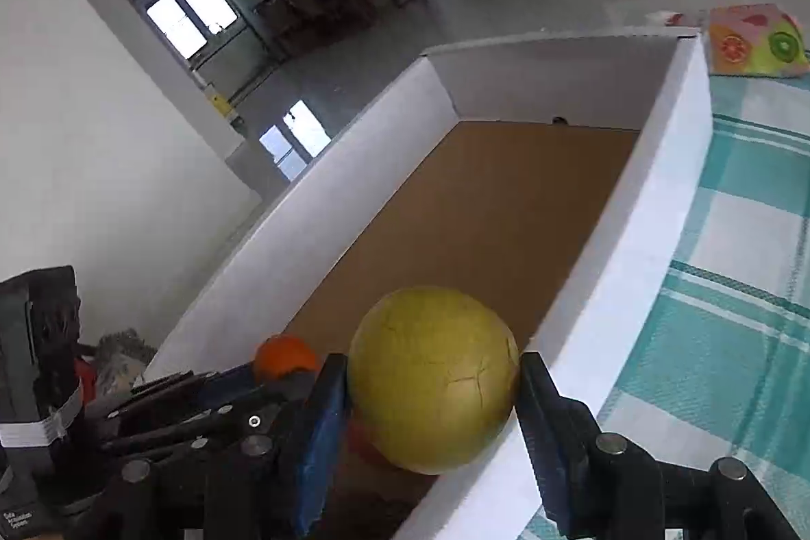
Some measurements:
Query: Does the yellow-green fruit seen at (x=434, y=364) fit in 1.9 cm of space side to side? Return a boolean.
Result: False
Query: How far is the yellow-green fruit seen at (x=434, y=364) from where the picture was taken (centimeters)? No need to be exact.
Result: 10 cm.
